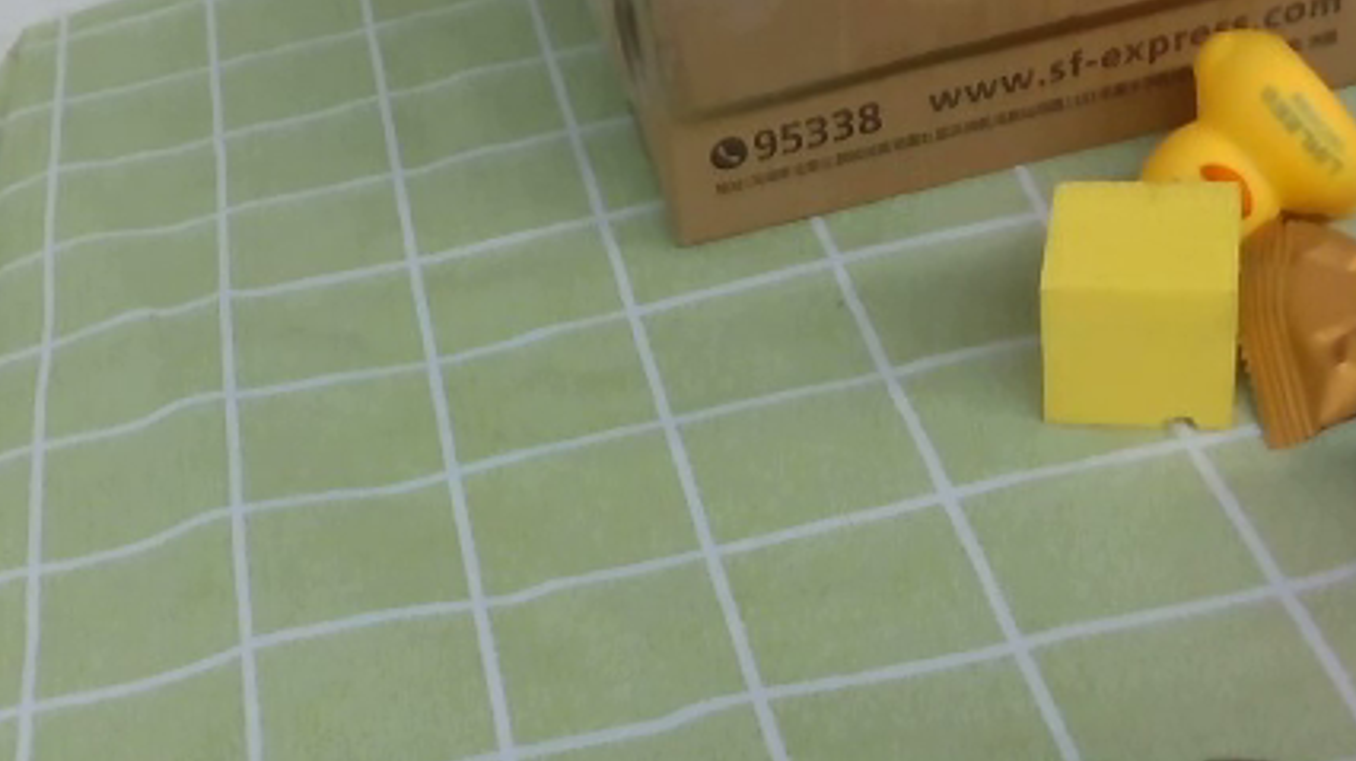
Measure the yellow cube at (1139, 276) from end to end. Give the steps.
Real span ≈ 4.9 cm
Endpoints: (1136, 426), (1142, 187)
Span in pixels = √((1142 − 1136)² + (426 − 187)²) = 239 px
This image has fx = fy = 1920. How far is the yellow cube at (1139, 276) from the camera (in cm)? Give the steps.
Depth = focal length × real span ÷ span in pixels = 1920 × 4.9 ÷ 239 = 39.4 cm
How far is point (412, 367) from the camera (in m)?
0.464
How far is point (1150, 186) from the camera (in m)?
0.397
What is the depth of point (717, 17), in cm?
42.5
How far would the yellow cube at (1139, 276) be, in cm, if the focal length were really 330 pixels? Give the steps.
Depth = focal length × real span ÷ span in pixels = 330 × 4.9 ÷ 239 = 6.8 cm
